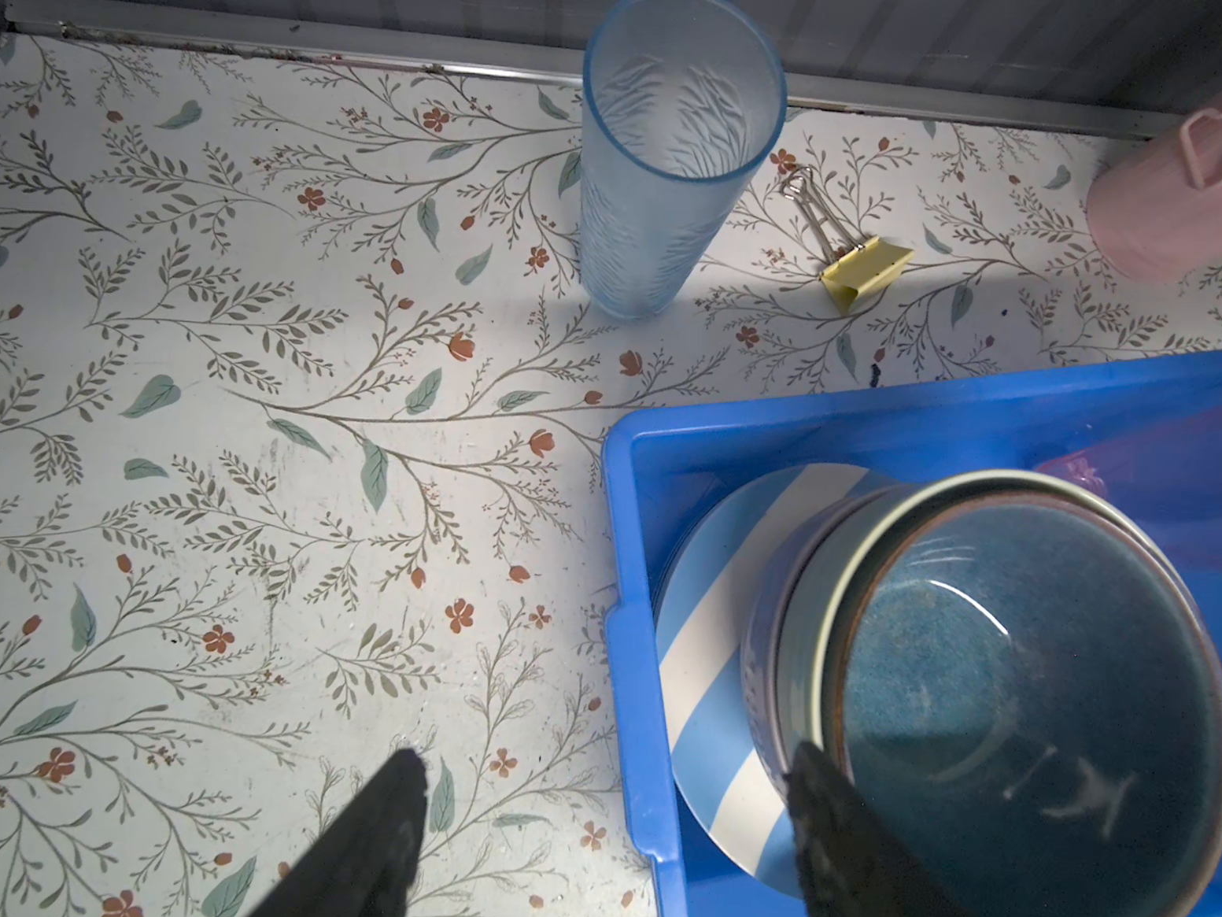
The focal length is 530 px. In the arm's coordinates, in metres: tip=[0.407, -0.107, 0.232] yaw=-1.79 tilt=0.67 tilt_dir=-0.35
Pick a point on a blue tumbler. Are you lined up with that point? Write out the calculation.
Blue tumbler: at (683, 76)
Where the gripper would land if it went straight down: (556, 647)
Gap right in the picture ≈ 0.050 m
Gap up in the picture ≈ 0.248 m
Picture right, in the arm's axes = (cos(yaw), sin(yaw)) = (cos(-1.79), sin(-1.79)) = (-0.217, -0.976)
Picture up, in the arm's axes = (-sin(yaw), cos(yaw)) = (0.976, -0.217)
Move = gap right * picture right + gap up * picture up = 0.050 * (-0.217, -0.976) + 0.248 * (0.976, -0.217) = (0.231, -0.103) m
Goal = tip + move = (0.407, -0.107) + (0.231, -0.103) = (0.638, -0.210) m
Length of the move = sqrt(0.231^2 + (-0.103)^2) = 0.253 m
Lined up (within 0.02 m)? 0.253 >= 0.02, so no
